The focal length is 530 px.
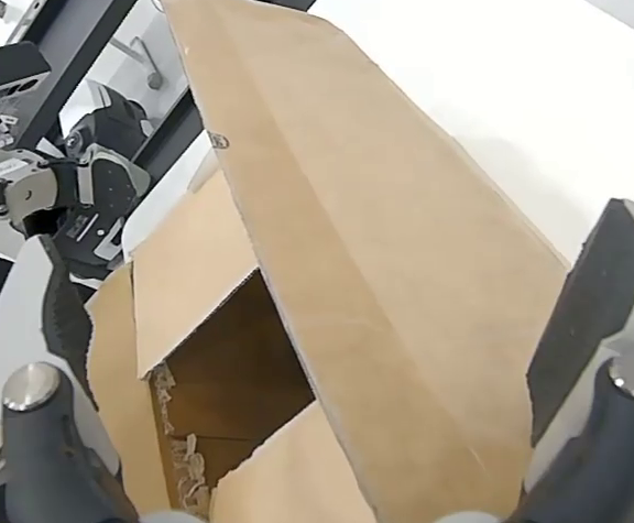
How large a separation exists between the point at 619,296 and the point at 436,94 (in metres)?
0.425

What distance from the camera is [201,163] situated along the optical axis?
687mm

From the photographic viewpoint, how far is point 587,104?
0.372 meters

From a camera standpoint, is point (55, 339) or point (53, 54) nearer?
point (55, 339)

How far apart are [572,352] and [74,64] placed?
0.783 meters

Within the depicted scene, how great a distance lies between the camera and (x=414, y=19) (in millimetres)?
514

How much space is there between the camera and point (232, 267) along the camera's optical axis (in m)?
0.330

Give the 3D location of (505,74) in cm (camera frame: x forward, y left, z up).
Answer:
(42.6, -16.0, 15.3)

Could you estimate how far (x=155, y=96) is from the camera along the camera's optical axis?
6.833 ft

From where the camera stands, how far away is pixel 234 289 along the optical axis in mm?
322

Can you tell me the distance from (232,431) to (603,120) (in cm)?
33.7

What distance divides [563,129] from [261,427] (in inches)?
12.13

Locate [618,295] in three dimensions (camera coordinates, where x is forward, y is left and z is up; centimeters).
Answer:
(8.1, -4.6, -0.6)

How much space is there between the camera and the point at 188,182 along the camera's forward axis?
2.297ft

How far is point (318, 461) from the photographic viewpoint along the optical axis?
25.7 cm

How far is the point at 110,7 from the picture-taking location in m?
0.687

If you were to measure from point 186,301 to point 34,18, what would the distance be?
2.806 feet

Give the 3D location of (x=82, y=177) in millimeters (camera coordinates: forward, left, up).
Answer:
(484, 214, 71)

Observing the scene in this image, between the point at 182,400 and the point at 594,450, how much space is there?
0.330m
